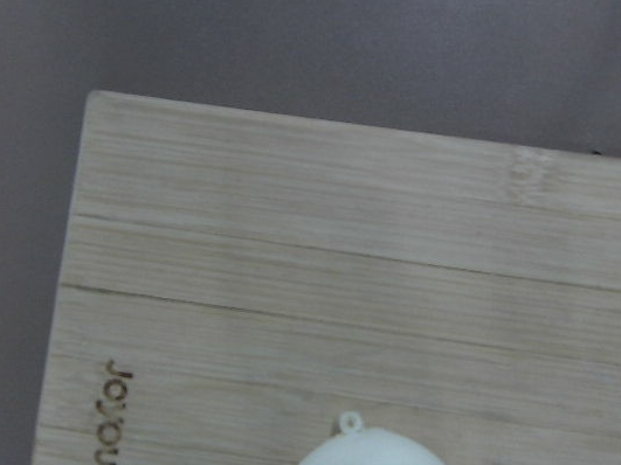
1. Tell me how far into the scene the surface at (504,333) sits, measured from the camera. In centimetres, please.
approx. 16.8 centimetres
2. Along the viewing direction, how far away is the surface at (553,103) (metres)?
approx. 0.185 metres
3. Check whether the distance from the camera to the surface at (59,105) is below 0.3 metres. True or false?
true
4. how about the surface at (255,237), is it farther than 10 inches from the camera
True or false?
false
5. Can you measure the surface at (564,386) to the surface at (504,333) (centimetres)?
approx. 2.5 centimetres
